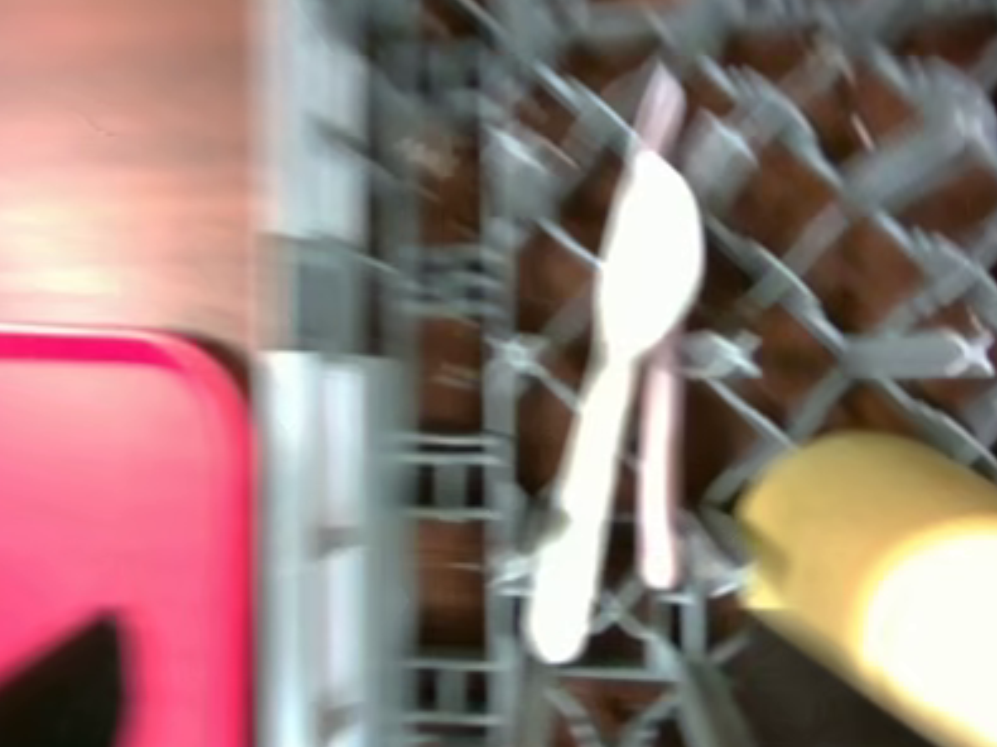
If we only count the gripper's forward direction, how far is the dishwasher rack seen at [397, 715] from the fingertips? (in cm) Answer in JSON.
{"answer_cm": 12.8}
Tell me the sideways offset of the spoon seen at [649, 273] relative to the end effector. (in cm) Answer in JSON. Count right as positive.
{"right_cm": 6.2}
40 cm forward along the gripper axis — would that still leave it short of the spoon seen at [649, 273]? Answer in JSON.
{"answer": false}
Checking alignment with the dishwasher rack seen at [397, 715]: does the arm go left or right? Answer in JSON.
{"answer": "left"}
